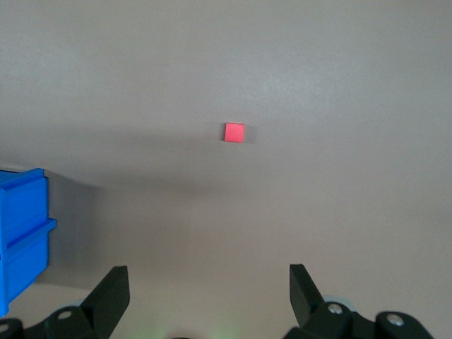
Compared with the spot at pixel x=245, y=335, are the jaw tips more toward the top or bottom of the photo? top
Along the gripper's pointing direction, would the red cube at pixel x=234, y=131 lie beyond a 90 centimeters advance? nope
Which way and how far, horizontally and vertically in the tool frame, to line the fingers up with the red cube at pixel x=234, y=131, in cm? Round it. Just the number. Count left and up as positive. [-3, 9]
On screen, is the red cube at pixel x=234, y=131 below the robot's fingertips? nope
